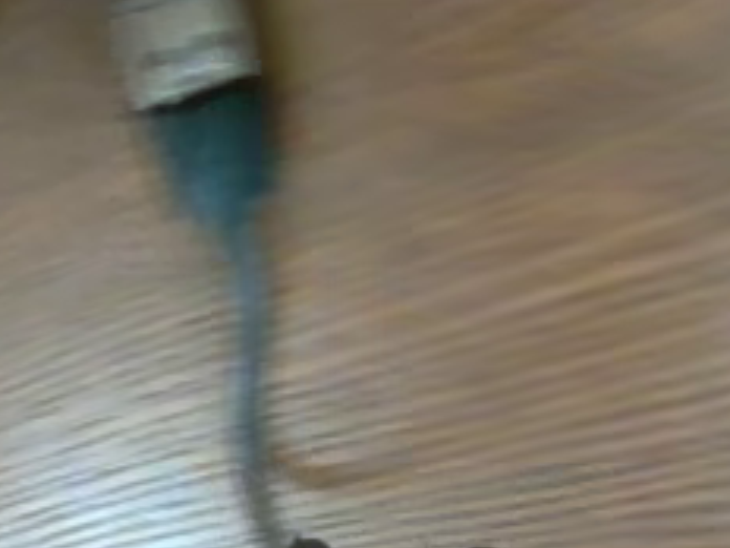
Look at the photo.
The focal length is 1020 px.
### Measured from the camera, is pixel (287,58) farther than pixel (95,388)?
A. No
B. Yes
A

### Tell me how far it is between pixel (350,480) and pixel (95,388).
A. 8 cm
B. 4 cm
C. 28 cm
D. 15 cm
B

### Estimate, in the real 3D scene, the distance from pixel (168,215) to pixel (451,247).
A. 2 cm
B. 7 cm
C. 4 cm
C

### Of pixel (99,505) and pixel (451,247), which lies nearer to the camera?
A. pixel (451,247)
B. pixel (99,505)
A

### Range to pixel (350,480)?
A. 16 cm
B. 8 cm
C. 4 cm
A

### Estimate the true distance between pixel (530,70) and pixel (99,505).
A. 8 cm
B. 4 cm
C. 5 cm
D. 11 cm
D

### What distance separates pixel (530,70) from the camera?
A. 3 cm
B. 12 cm
C. 6 cm
B

### Pixel (168,215) is how far from the camera?
A. 14 cm
B. 30 cm
C. 3 cm
D. 7 cm
A

